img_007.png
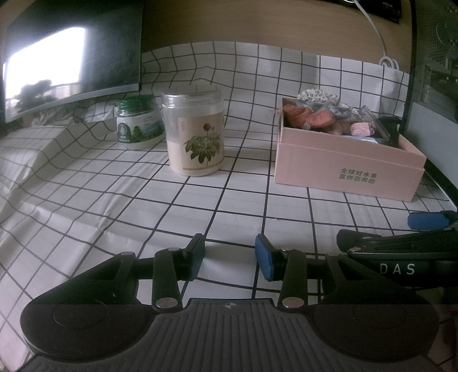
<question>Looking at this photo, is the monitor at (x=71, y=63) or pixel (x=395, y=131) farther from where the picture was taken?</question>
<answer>The monitor at (x=71, y=63)</answer>
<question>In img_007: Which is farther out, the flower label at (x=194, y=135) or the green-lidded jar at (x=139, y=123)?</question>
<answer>The green-lidded jar</answer>
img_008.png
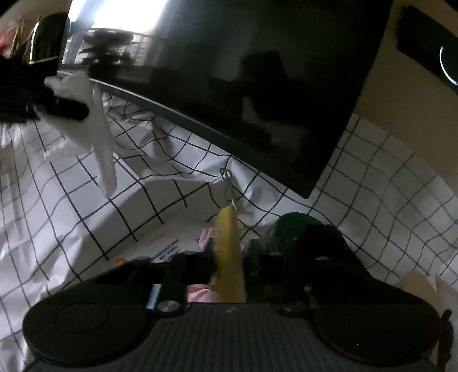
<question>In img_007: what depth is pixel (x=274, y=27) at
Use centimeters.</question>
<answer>33.2 cm</answer>
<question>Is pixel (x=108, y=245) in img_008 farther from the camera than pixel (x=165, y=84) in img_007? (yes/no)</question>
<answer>No</answer>
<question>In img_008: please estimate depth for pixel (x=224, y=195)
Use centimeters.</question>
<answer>29.1 cm</answer>
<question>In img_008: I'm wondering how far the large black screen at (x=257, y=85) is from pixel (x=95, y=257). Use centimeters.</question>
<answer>23.2 cm</answer>
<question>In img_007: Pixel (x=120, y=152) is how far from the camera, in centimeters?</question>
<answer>32.6 cm</answer>
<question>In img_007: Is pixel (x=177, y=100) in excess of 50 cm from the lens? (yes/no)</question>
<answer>No</answer>
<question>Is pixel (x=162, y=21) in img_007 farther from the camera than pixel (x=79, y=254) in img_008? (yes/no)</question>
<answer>Yes</answer>
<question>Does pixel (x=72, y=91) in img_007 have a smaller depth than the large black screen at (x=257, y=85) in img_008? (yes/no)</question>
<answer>No</answer>
